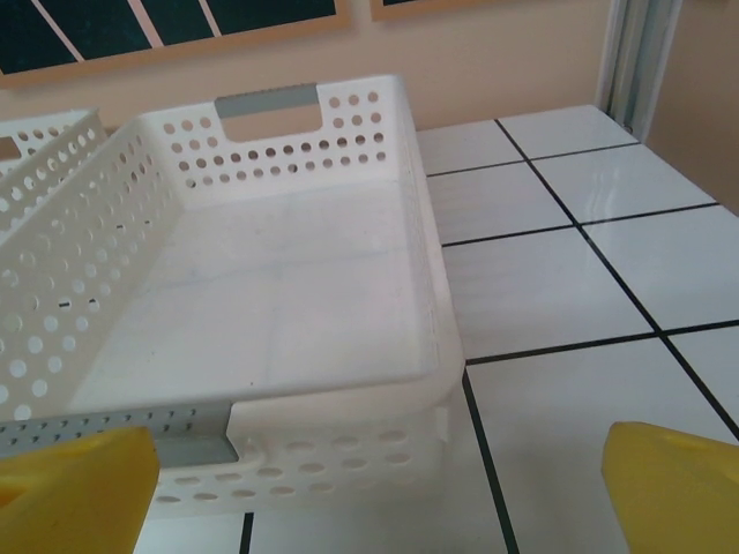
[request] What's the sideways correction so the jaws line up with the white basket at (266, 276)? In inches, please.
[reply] Left by 2.8 in
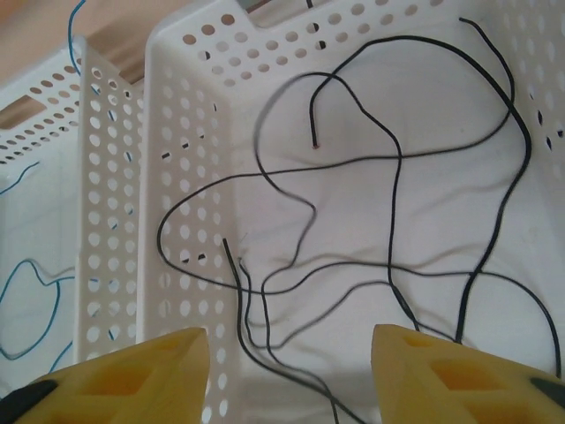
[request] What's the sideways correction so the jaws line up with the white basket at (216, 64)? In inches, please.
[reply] Left by 1.9 in
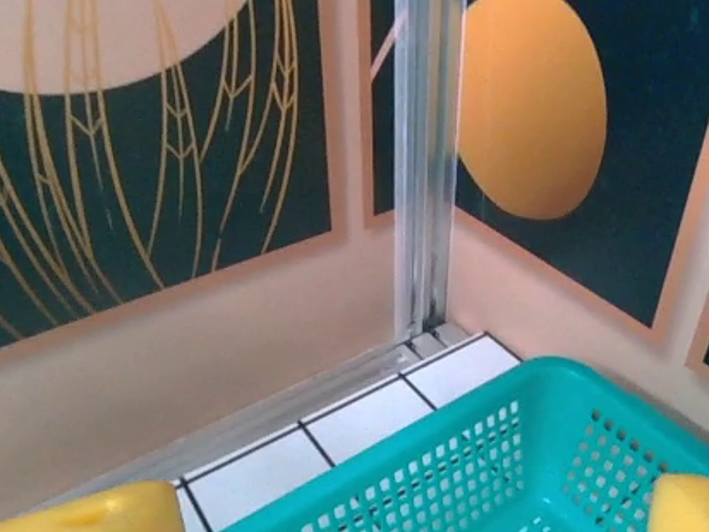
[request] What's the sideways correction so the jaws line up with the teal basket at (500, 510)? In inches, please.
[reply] Right by 2.7 in
